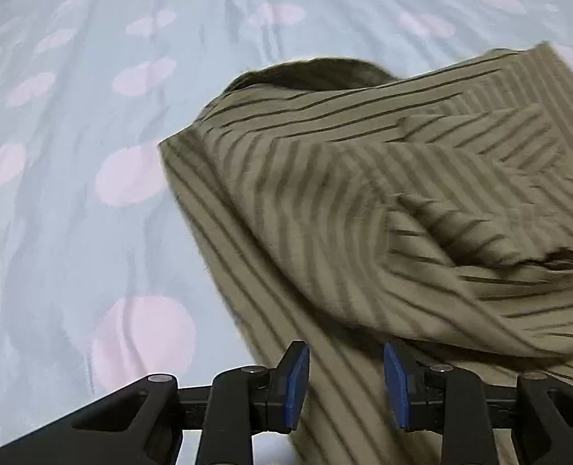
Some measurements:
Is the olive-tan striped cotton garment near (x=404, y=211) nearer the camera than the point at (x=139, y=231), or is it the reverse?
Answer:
The olive-tan striped cotton garment near (x=404, y=211) is closer to the camera.
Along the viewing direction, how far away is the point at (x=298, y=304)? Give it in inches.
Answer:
About 9.3 in from the camera.
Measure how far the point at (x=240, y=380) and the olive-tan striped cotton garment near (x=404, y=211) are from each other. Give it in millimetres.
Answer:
roughly 177 mm
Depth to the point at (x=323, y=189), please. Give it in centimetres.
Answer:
26.4 cm from the camera.
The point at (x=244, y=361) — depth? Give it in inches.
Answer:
Looks like 9.3 in.
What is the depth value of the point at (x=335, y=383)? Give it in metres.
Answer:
The depth is 0.208 m.
